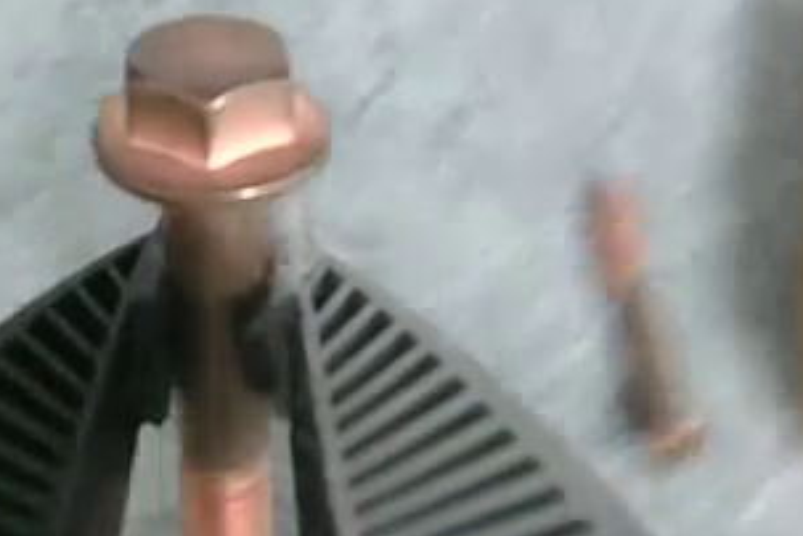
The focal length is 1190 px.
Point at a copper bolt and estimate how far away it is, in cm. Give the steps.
Location: (658, 412)
Edge pixels: (597, 185), (676, 457)
Apparent size = √((676 - 597)² + (457 - 185)²) = 283 px
True size ≈ 7.3 cm
Depth = focal length · true size / apparent size = 1190 · 7.3 / 283 = 30.7 cm
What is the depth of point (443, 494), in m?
0.09
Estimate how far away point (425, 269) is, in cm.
30.9
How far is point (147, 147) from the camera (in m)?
0.11
